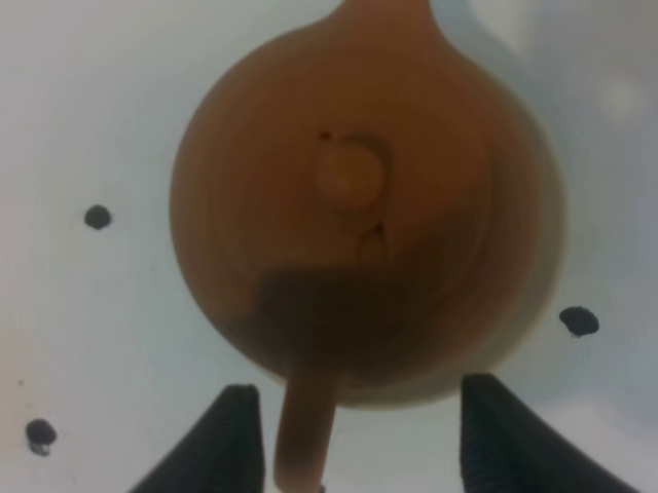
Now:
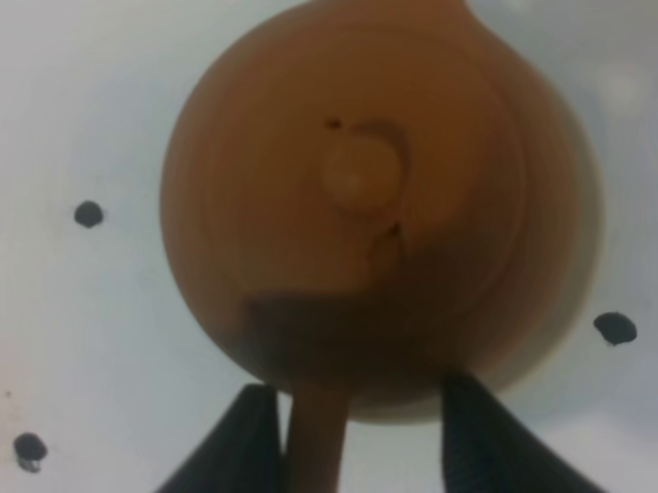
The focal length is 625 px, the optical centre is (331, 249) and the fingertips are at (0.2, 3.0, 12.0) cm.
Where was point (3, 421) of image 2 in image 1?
[16, 408]
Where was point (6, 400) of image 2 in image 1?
[19, 388]
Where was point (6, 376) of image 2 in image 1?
[15, 366]
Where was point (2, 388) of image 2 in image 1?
[14, 377]
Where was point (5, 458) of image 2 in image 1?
[18, 443]
